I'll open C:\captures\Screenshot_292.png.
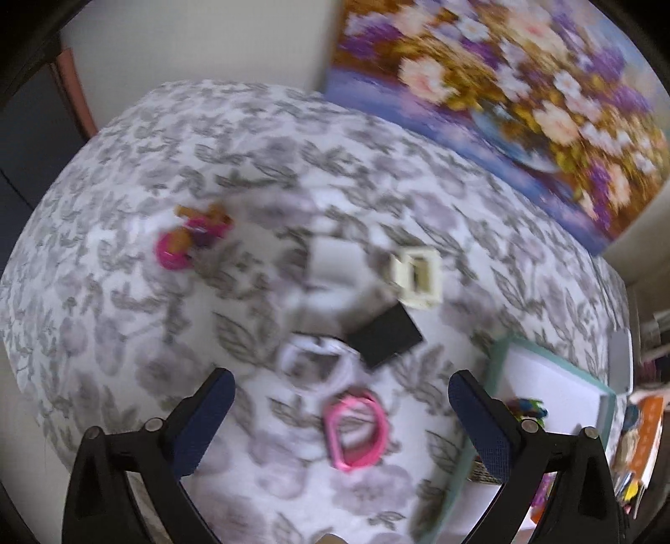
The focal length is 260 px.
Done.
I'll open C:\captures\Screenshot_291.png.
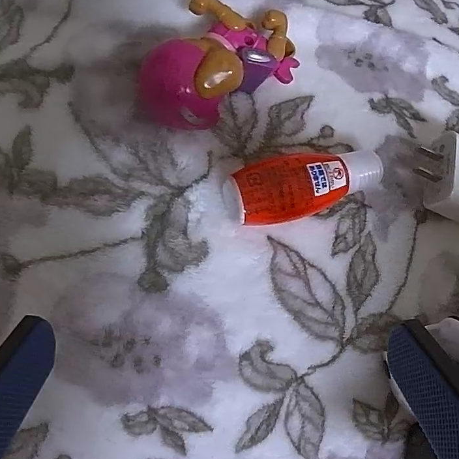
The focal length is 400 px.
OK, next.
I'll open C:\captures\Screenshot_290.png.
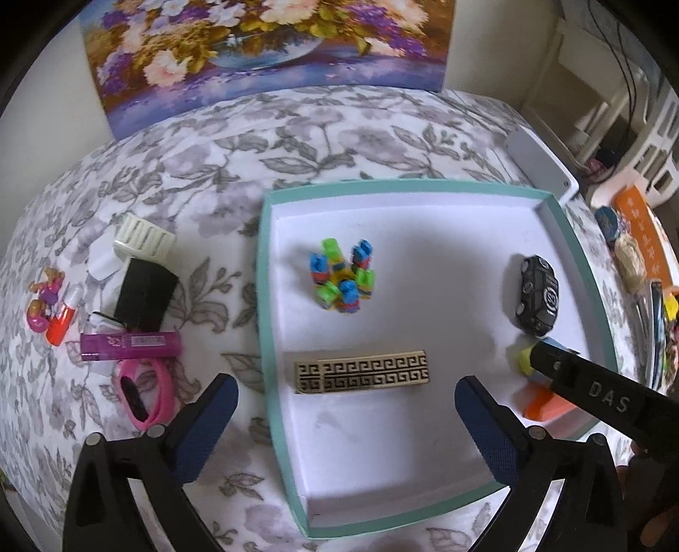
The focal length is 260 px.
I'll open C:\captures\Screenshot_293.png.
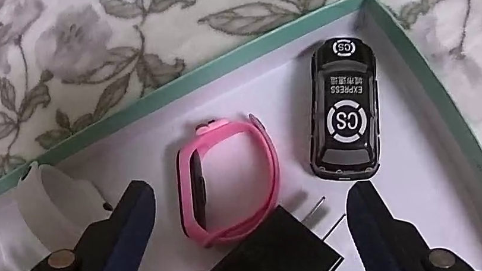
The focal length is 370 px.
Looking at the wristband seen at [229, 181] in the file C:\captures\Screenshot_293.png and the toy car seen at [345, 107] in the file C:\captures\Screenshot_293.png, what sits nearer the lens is the toy car.
